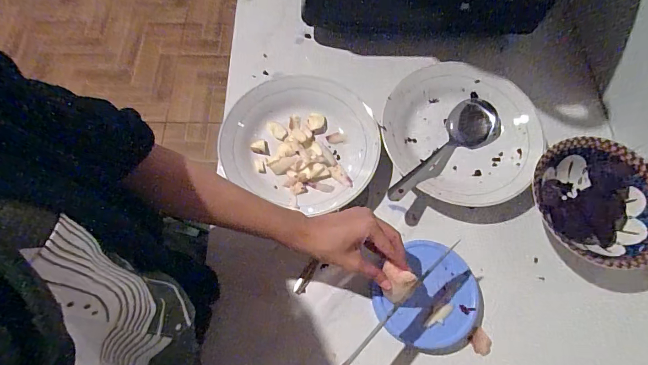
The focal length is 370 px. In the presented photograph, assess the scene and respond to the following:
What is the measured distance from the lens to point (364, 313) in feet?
1.49

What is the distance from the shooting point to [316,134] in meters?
0.53

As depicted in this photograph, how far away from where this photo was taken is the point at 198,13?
1.41 m

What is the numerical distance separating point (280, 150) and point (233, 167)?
0.237 feet

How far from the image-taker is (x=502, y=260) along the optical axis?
1.608ft

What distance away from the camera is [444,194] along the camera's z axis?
48.0 centimetres

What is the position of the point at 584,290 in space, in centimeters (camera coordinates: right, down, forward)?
(33.2, 13.7, 46.8)

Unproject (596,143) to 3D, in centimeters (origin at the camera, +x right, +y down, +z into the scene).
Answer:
(36.3, -5.1, 48.7)

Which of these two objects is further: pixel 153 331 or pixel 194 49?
pixel 194 49

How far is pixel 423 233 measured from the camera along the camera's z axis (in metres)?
0.51

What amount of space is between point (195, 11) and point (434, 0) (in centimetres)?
114.9

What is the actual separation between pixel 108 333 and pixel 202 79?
1317mm

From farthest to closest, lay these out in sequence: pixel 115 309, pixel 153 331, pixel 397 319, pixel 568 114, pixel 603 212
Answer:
pixel 568 114, pixel 603 212, pixel 397 319, pixel 153 331, pixel 115 309

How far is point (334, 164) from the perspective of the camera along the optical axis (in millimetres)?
519

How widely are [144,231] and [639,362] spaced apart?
0.58m

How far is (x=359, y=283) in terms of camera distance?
465mm

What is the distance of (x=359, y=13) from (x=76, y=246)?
54.4cm

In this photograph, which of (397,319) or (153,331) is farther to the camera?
(397,319)

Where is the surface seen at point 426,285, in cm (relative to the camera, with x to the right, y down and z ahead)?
(12.6, 12.6, 44.9)

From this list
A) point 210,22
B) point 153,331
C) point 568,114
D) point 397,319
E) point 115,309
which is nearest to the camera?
point 115,309

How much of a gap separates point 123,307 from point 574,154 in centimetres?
54.2

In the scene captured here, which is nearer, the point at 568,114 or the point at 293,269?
the point at 293,269

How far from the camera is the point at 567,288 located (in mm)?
470
